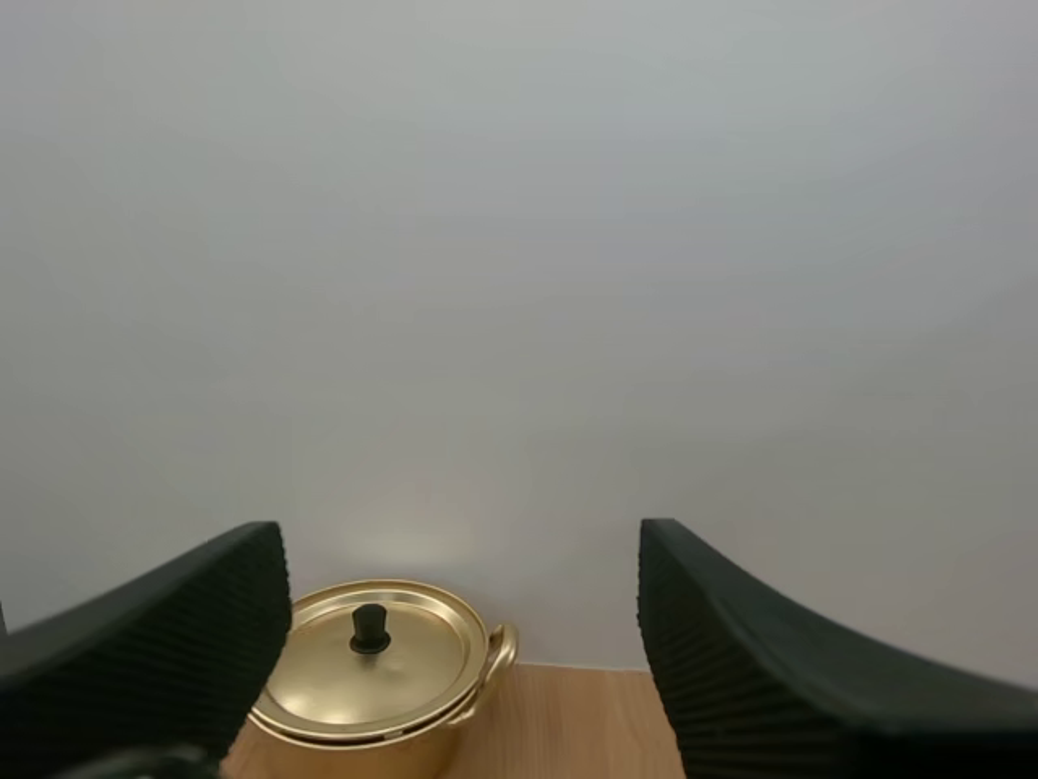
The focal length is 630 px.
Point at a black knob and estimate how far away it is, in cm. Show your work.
Pixel: (368, 640)
Edge pixels: (370, 604), (370, 653)
Apparent span = 653 - 604 = 49 px
Actual span ≈ 3.3 cm
Distance from the camera = focal length · actual span / apparent span = 630 · 3.3 / 49 = 42.4 cm
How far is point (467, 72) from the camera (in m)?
0.424
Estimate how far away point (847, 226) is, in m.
0.442
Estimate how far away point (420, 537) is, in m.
0.516
